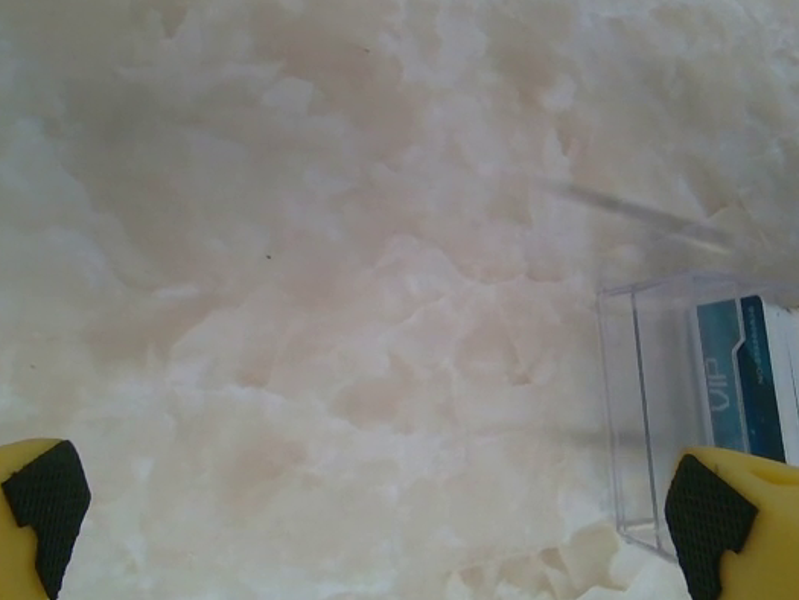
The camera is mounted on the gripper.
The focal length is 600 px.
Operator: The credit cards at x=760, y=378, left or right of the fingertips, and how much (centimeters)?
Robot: right 13.4 centimeters
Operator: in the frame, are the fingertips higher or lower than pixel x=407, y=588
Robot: higher
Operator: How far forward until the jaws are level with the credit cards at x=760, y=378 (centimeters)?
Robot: 9.8 centimeters
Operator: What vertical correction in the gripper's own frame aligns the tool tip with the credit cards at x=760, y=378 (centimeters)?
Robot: down 5.7 centimeters
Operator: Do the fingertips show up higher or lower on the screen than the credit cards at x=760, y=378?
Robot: lower
